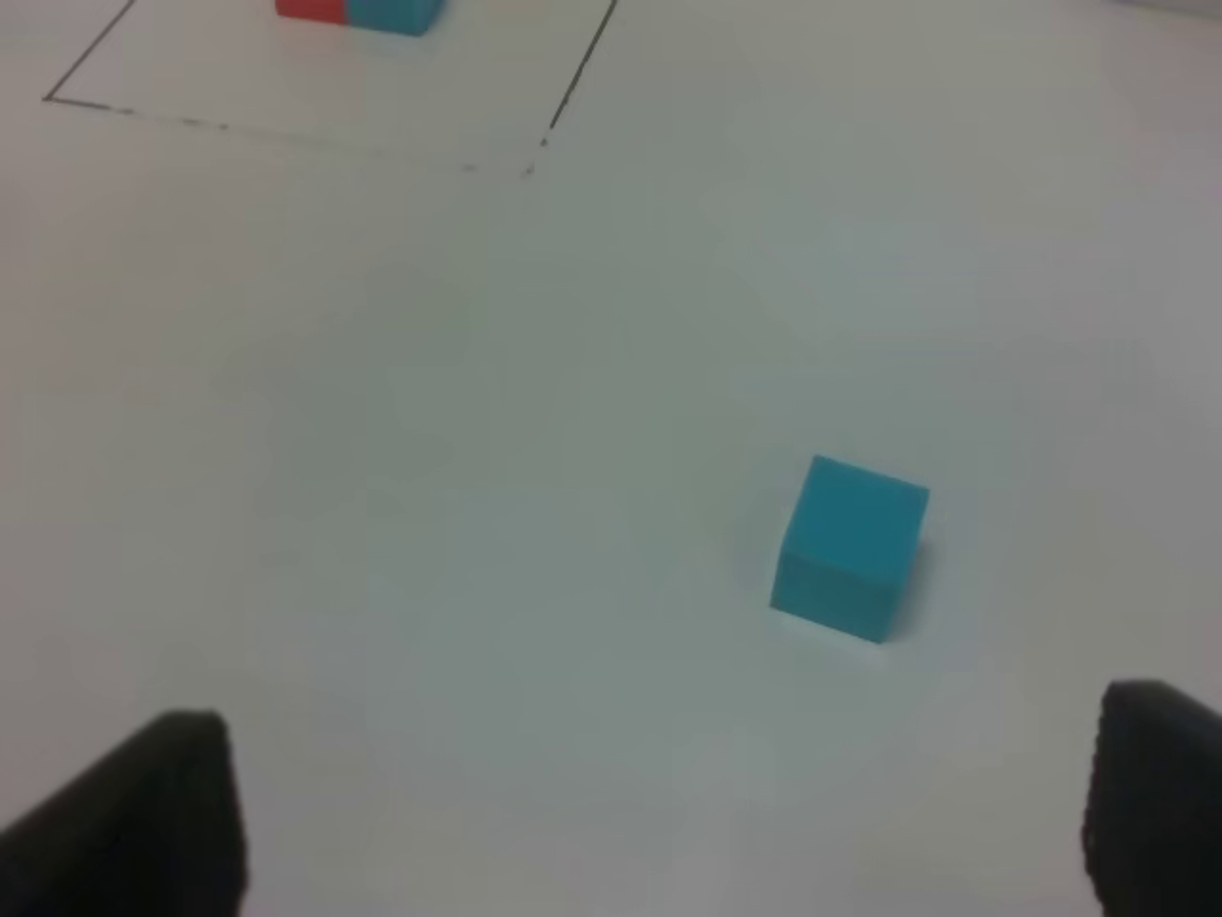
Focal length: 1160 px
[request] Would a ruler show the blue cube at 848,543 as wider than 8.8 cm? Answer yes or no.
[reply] no
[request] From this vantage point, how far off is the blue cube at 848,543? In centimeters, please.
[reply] 39.9 cm
